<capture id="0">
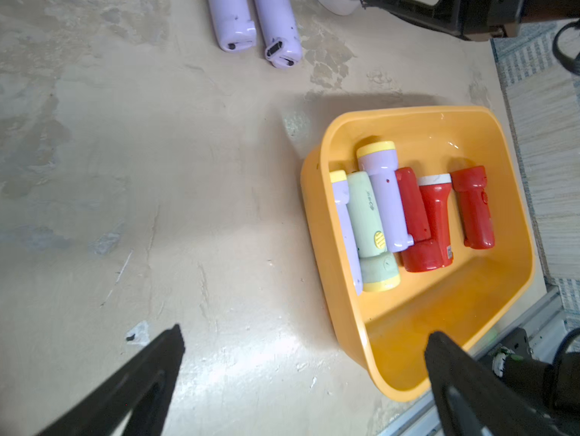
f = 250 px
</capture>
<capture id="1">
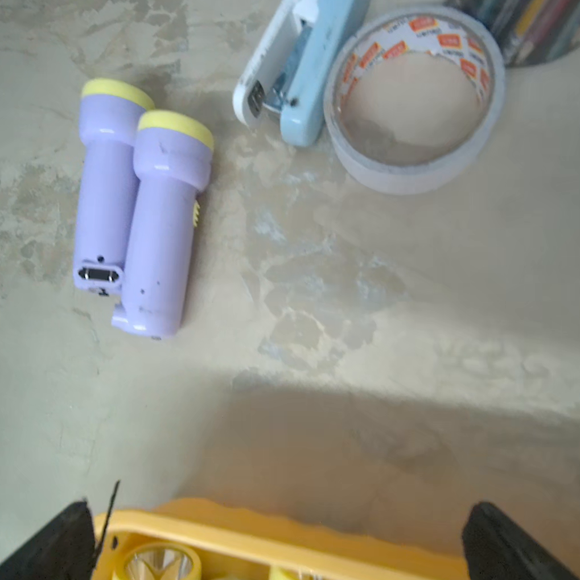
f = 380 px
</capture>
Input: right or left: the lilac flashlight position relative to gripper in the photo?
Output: left
